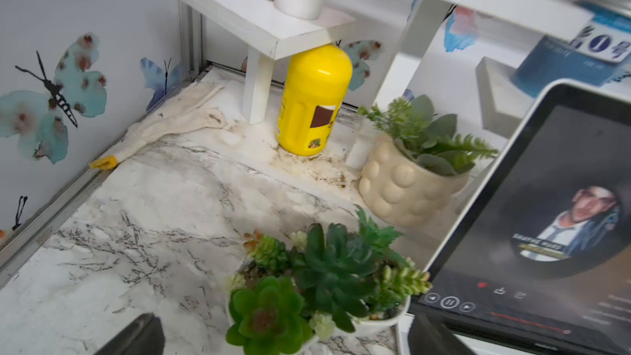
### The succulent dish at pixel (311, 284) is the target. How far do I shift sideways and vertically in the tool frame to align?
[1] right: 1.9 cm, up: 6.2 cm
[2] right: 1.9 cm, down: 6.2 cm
[2]

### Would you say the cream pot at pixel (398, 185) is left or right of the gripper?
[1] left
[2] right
[2]

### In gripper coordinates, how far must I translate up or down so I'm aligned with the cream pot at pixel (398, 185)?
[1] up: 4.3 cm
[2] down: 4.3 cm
[2]

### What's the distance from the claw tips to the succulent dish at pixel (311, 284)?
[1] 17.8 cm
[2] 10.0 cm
[2]

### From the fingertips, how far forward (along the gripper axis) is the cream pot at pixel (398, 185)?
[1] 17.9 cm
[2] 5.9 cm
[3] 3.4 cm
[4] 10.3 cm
[1]

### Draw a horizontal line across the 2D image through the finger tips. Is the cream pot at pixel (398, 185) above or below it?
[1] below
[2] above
[2]

